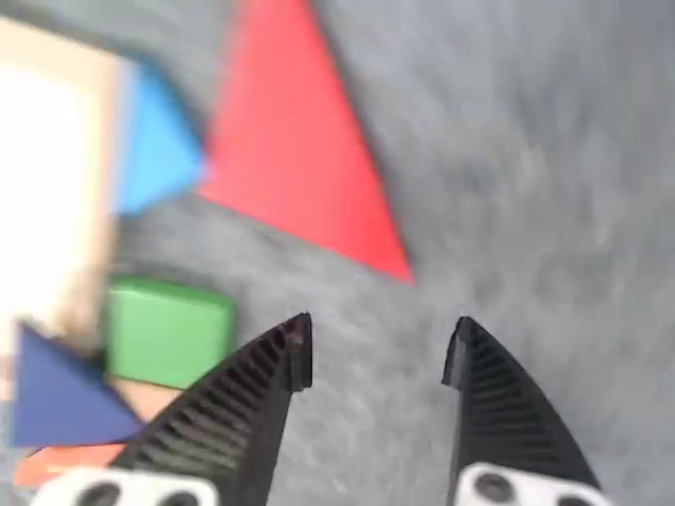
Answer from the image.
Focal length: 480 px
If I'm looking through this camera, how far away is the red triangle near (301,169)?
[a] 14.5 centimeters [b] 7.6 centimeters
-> a
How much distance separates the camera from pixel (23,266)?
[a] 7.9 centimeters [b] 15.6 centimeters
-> b
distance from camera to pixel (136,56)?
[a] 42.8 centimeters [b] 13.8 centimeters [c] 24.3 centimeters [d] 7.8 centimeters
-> b
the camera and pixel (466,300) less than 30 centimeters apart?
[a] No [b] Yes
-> b
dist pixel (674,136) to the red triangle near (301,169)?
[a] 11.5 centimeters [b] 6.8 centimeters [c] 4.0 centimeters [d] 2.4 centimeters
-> a
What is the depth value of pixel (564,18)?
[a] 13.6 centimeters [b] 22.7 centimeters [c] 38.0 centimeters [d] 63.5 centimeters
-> a
